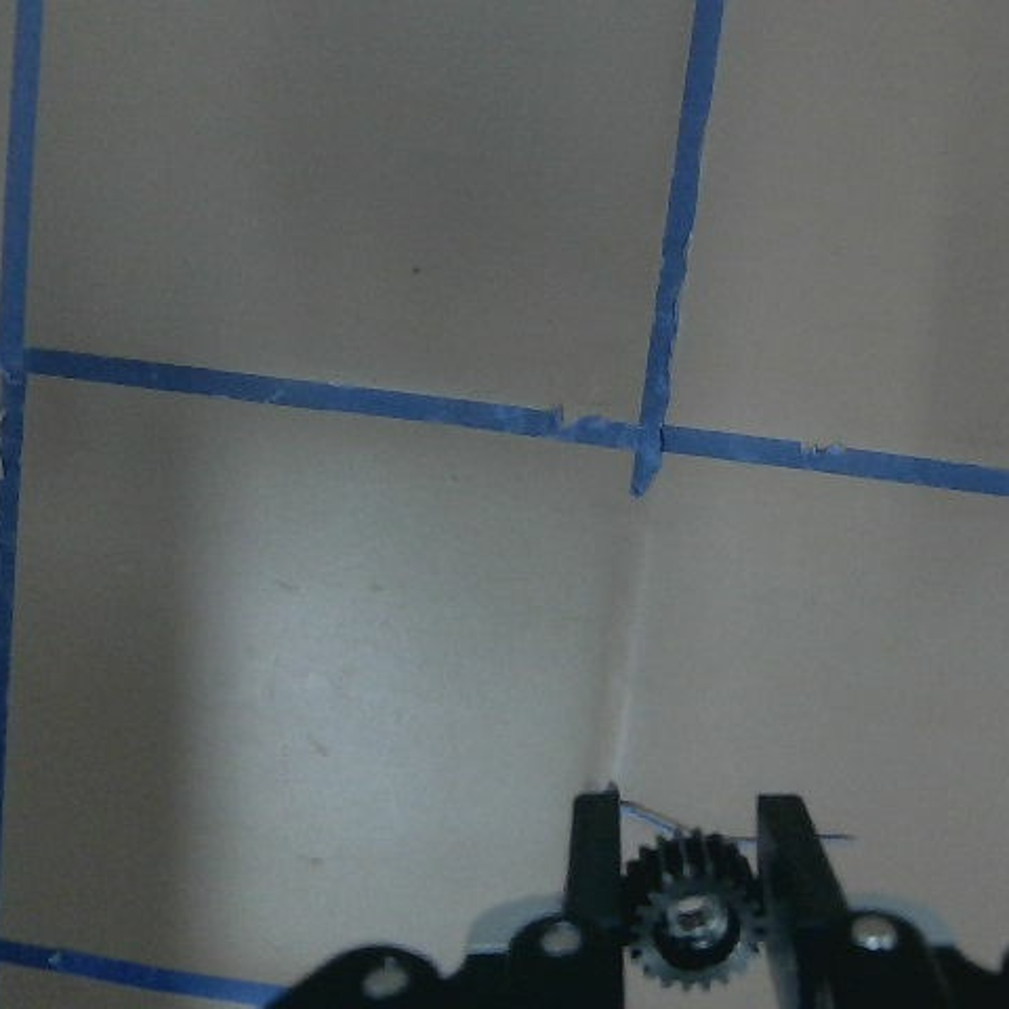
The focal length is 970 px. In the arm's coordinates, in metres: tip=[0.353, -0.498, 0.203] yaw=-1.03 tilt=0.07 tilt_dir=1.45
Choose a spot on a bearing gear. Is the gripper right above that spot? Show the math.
Bearing gear: pixel (682, 921)
Going straight down, the gripper lands at: (689, 863)
Error right in the image ≈ -0.001 m
Error up in the image ≈ -0.005 m
Image right, in the arm's axes = (cos(yaw), sin(yaw)) = (cos(-1.03), sin(-1.03)) = (0.515, -0.857)
Image up, in the arm's axes = (-sin(yaw), cos(yaw)) = (0.857, 0.515)
Move = error right × image right + error up × image up = -0.001 × (0.515, -0.857) + (-0.005) × (0.857, 0.515) = (-0.005, -0.002) m
Goal = tip + move = (0.353, -0.498) + (-0.005, -0.002) = (0.348, -0.500) m
Distance to move = √((-0.005)² + (-0.002)²) = 0.005 m
Lined up (within 0.02 m)? 0.005 < 0.02, so yes
